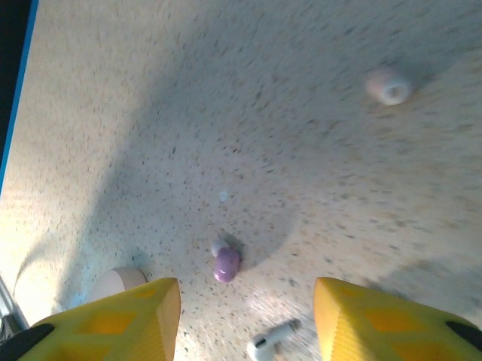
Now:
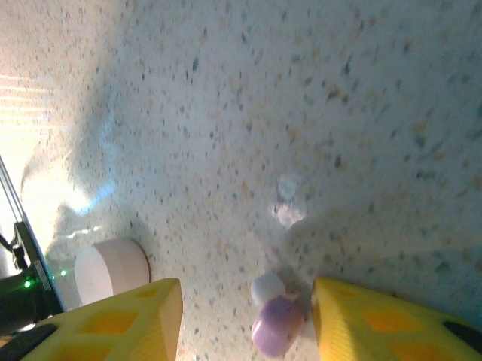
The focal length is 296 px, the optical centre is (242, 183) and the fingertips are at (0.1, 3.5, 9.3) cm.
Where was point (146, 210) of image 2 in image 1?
[145, 243]
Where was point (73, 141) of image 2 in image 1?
[84, 217]
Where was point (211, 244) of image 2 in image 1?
[188, 243]
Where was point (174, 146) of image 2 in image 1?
[163, 194]
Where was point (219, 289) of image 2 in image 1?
[195, 270]
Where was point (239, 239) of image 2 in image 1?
[203, 233]
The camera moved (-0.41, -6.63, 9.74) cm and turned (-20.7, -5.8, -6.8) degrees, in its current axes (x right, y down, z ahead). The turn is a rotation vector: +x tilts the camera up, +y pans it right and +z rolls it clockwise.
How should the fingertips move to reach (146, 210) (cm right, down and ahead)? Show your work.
In image 1: (145, 243)
Lens distortion: small
Without the rotation = (145, 243) rotated by (20.7, 5.8, 6.8) degrees = (178, 125)
Disparity in y = 125 − 210 = -85 px
Pixels from centre = 125 − 183 = -58 px
Depth = (focal length × move down − pixels from centre × move ahead) ÷ disparity = (296 × (-6.63) − (-58) × 9.74) ÷ (-85) = (-1962.48 − (-564.92)) ÷ (-85) = -1397.56 ÷ (-85) = 16.4 cm
Right of the camera = (x − centre x) × depth ÷ focal length = (146 − 242) × 16.4 ÷ 296 = -5.3 cm
Down from the camera = (y − centre y) × depth ÷ focal length = (210 − 183) × 16.4 ÷ 296 = 1.5 cm
Offset = (right, down, depth) − fingertips = (-5.3, 1.5, 16.4) − (0.1, 3.5, 9.3) = (-5.4, -2.0, 7.1) cm
Between the fingers? no
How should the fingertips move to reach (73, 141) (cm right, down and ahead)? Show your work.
In image 1: (84, 217)
Lens distortion: small
Without the rotation = (84, 217) rotated by (20.7, 5.8, 6.8) degrees = (120, 92)
Disparity in y = 92 − 141 = -49 px
Pixels from centre = 92 − 183 = -91 px
Depth = (focal length × move down − pixels from centre × move ahead) ÷ disparity = (296 × (-6.63) − (-91) × 9.74) ÷ (-49) = (-1962.48 − (-886.34)) ÷ (-49) = -1076.14 ÷ (-49) = 22.0 cm
Right of the camera ≈ -12.7 cm
Down from the camera ≈ -3.2 cm
Offset = (right, down, depth) − fingertips = (-12.7, -3.2, 22.0) − (0.1, 3.5, 9.3) = (-12.8, -6.7, 12.7) cm
Between the fingers? no
